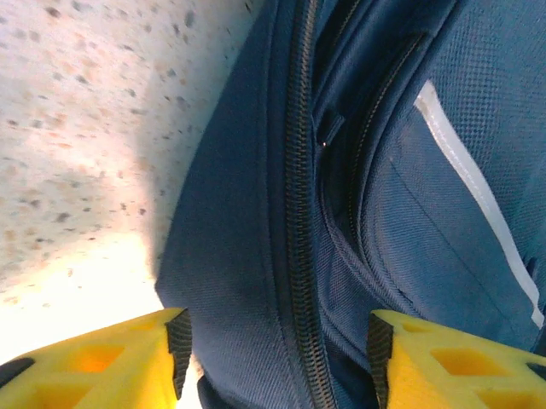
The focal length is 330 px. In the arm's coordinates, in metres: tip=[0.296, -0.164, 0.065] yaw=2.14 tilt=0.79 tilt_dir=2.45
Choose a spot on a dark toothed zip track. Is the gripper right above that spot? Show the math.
Dark toothed zip track: at (294, 214)
Going straight down, the gripper lands at: (277, 325)
Gap right in the image: about 0.006 m
Gap up in the image: about 0.032 m
Image right, in the arm's axes = (cos(yaw), sin(yaw)) = (cos(2.14), sin(2.14)) = (-0.539, 0.842)
Image up, in the arm's axes = (-sin(yaw), cos(yaw)) = (-0.842, -0.539)
Move = gap right * image right + gap up * image up = 0.006 * (-0.539, 0.842) + 0.032 * (-0.842, -0.539) = (-0.030, -0.012) m
Goal = tip + move = (0.296, -0.164) + (-0.030, -0.012) = (0.266, -0.176) m
Length of the move = sqrt((-0.030)^2 + (-0.012)^2) = 0.032 m
Lined up (within 0.02 m)? 0.032 >= 0.02, so no
